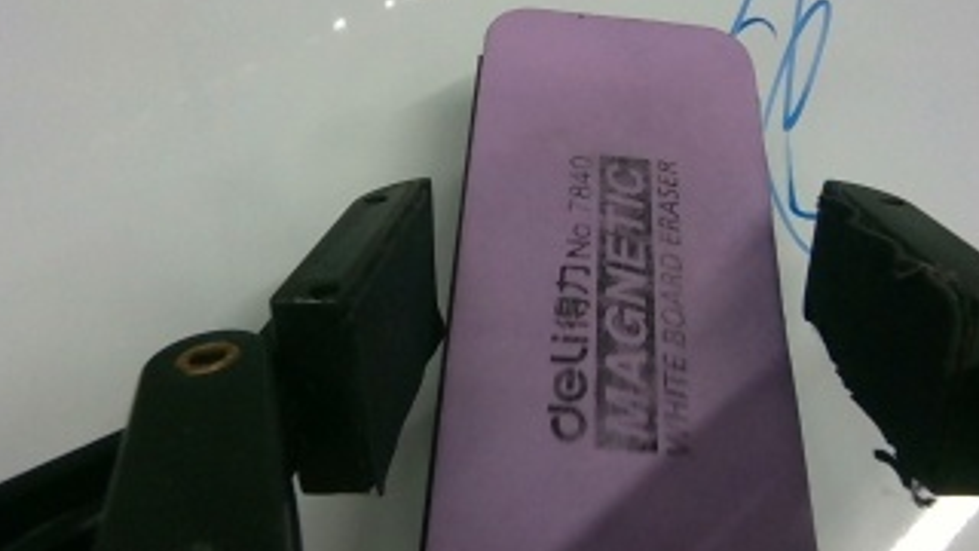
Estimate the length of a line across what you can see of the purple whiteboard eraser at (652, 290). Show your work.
Physical size ≈ 4.4 cm
Opposite edges: (454, 290), (778, 290)
Size in the image = 778 - 454 = 324 px
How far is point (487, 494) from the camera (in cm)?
7.4
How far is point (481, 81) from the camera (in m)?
0.103
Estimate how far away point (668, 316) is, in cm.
8.6
